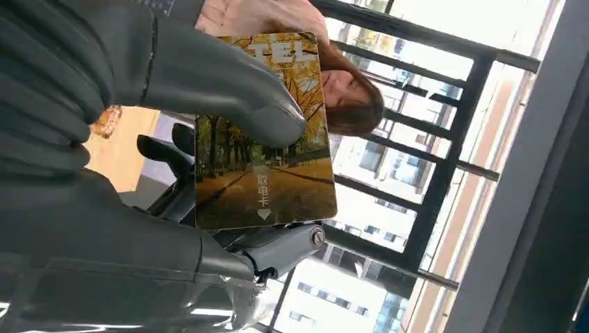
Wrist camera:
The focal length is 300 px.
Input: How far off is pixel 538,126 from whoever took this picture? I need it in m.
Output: 2.997 m
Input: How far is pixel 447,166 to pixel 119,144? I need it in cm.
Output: 339.5 cm
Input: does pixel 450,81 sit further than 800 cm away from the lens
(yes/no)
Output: No
